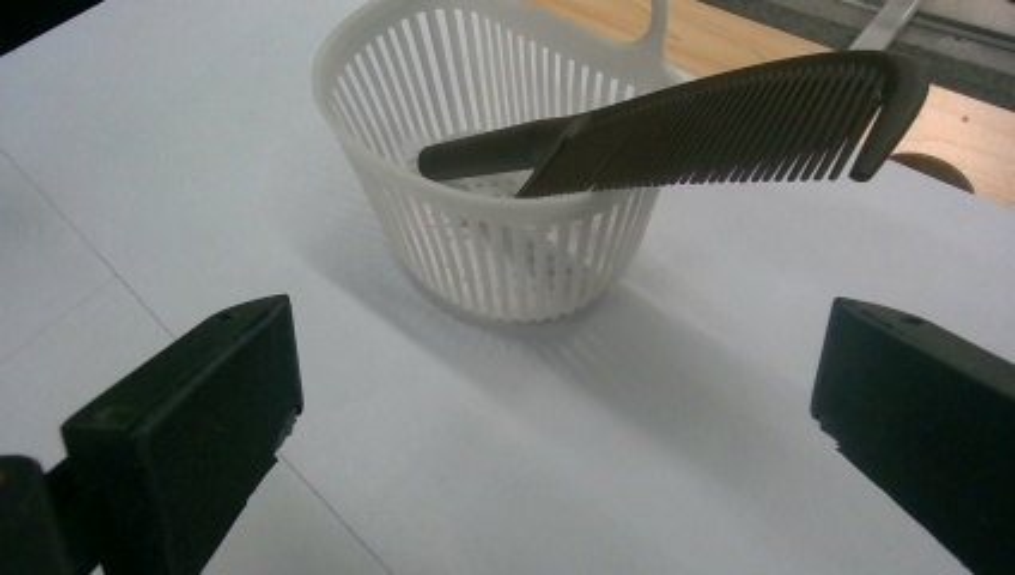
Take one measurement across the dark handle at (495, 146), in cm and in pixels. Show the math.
True size ≈ 1.6 cm
Edge pixels: (492, 133), (501, 170)
Size in the image = √((501 − 492)² + (170 − 133)²) = 38 px
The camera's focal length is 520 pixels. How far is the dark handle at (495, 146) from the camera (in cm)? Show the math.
Distance = focal length × true size / size in the image = 520 × 1.6 / 38 = 21.9 cm
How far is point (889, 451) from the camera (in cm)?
7.7
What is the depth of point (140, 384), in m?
0.06
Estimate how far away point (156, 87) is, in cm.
34.4
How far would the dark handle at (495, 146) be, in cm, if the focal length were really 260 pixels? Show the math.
Distance = focal length × true size / size in the image = 260 × 1.6 / 38 = 10.9 cm
